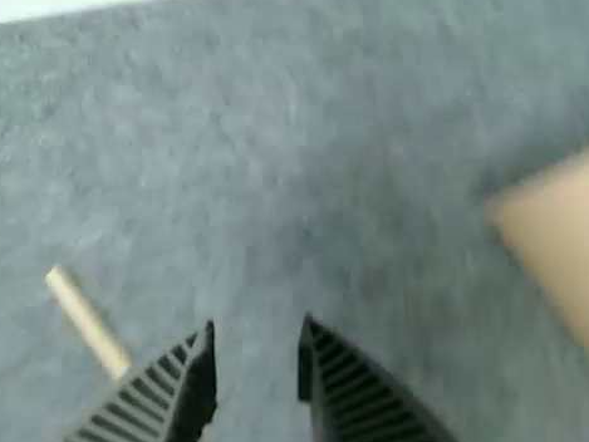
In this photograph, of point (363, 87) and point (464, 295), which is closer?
point (464, 295)

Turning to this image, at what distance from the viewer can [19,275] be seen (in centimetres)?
23.8

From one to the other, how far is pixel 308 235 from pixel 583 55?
0.153m

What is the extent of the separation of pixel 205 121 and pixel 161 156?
2.6 centimetres

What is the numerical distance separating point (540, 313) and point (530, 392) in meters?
0.032

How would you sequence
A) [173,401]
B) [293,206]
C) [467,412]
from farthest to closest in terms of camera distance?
[293,206] > [467,412] > [173,401]

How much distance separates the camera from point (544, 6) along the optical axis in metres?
0.282

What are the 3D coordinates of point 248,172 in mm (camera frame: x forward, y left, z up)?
(254, 21, 22)

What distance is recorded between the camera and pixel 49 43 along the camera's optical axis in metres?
0.275

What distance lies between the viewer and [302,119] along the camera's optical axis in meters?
0.262

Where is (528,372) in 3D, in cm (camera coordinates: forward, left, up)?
(22.5, -9.1, -5.9)

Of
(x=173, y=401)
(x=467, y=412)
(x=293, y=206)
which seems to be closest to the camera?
(x=173, y=401)

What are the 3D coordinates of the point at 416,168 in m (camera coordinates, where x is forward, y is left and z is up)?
(0.254, -0.053, 0.023)

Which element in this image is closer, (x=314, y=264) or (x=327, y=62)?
(x=314, y=264)

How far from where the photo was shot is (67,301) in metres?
0.234

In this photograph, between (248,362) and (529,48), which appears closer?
(248,362)

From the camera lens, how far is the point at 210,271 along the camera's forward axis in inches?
9.41

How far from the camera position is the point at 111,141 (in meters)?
0.259

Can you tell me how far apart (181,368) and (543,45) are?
0.792ft

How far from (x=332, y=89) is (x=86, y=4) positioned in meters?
0.123

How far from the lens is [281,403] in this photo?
0.728ft

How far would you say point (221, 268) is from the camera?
23.9 centimetres
